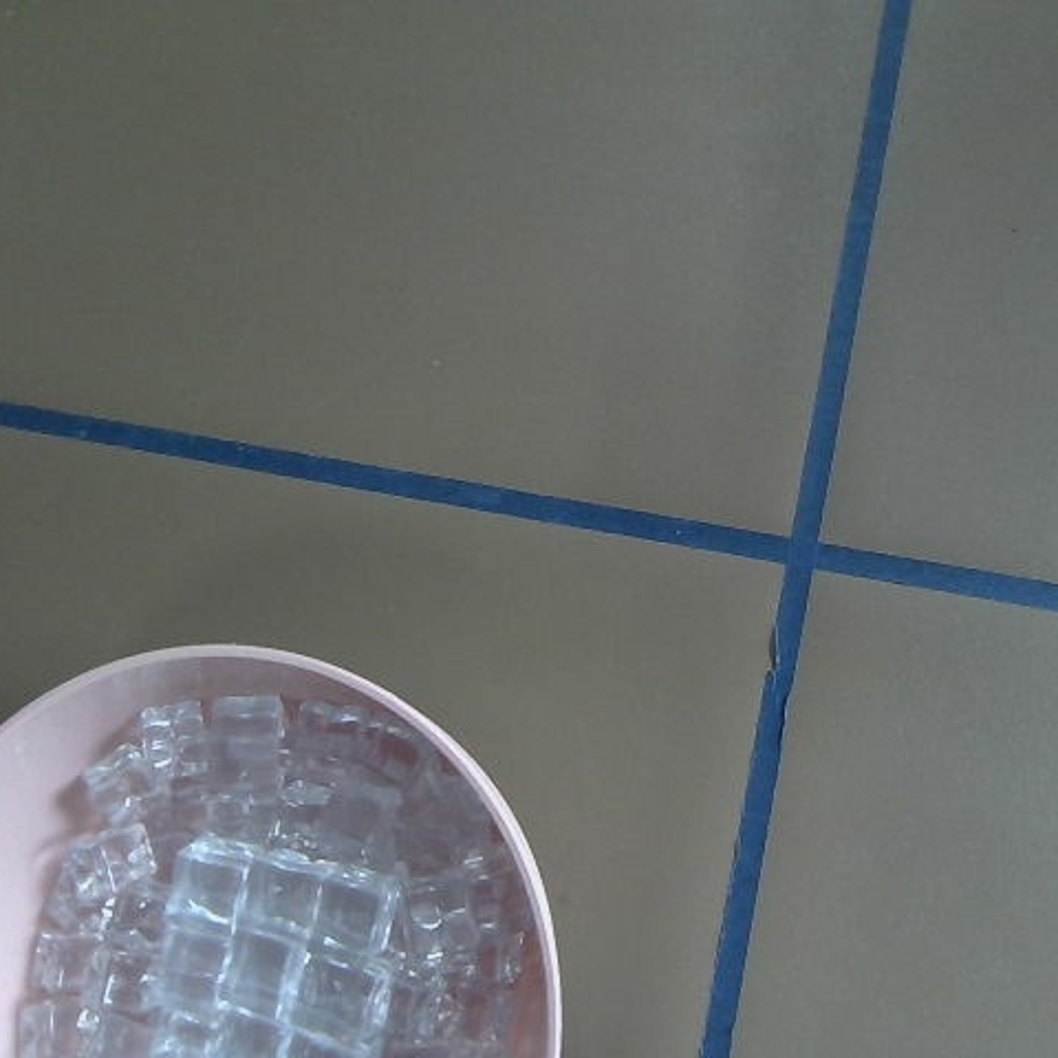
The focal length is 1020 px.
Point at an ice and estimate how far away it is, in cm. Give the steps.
Pixel: (51, 1019)
Opposite edges: (18, 1028), (78, 1028)
Span in the image = 78 − 18 = 60 px
Physical span ≈ 2.0 cm
Distance = focal length × physical span ÷ span in the image = 1020 × 2.0 ÷ 60 = 34.0 cm
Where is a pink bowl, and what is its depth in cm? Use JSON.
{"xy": [7, 825], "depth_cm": 32.1}
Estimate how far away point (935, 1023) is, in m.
0.353
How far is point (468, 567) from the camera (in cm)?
38.9
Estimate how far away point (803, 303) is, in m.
0.390
